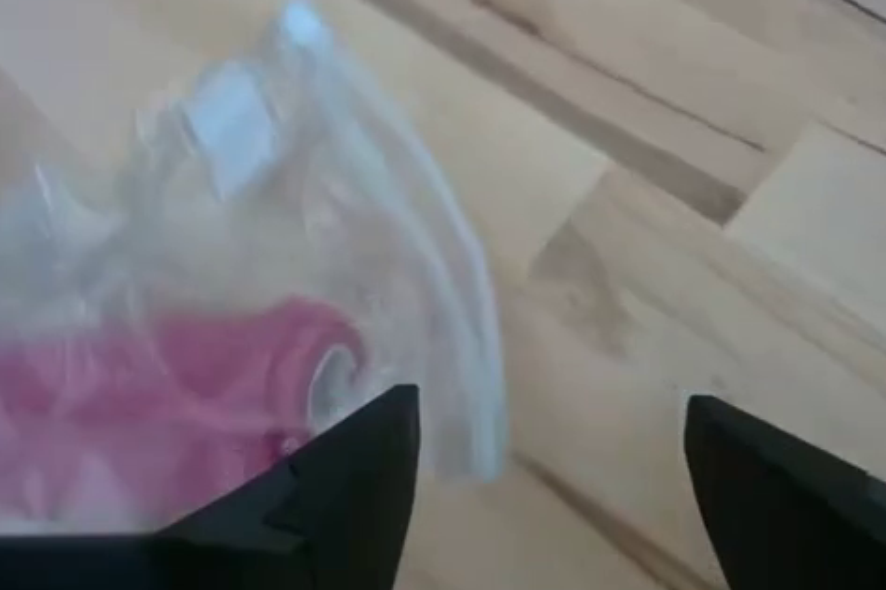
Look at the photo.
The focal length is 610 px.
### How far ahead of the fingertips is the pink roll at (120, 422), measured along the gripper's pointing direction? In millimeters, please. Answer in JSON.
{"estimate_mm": 47}

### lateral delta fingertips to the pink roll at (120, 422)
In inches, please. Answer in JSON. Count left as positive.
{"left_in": 4.5}

